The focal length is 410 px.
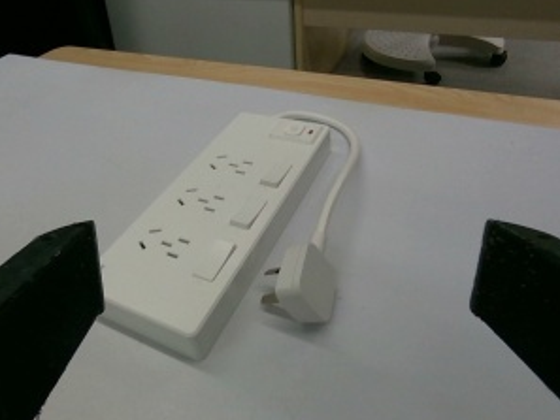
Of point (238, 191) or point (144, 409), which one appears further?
point (238, 191)

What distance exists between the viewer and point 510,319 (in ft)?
0.29

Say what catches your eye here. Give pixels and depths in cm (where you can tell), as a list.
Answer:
- power strip [214, 226]: 26.0 cm
- cable [338, 183]

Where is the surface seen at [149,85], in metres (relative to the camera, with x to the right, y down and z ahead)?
(-0.157, -0.150, 0.482)

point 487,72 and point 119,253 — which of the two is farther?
point 487,72

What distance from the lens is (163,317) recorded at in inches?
8.34

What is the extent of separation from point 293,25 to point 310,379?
142.0 cm

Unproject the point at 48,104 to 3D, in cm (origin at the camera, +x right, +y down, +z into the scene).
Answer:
(-27.8, -12.7, 46.9)

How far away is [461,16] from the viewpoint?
4.199ft

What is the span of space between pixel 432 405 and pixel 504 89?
1.74 m

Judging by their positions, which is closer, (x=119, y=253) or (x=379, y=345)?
(x=379, y=345)

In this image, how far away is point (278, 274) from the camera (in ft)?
0.78

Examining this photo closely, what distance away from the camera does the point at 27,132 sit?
420 mm

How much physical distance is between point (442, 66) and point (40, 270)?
6.585 ft

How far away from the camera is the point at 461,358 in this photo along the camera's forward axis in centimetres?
21.4

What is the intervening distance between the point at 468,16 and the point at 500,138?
112.4 cm

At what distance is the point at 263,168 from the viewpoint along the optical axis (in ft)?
0.99

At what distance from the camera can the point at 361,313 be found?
0.24m
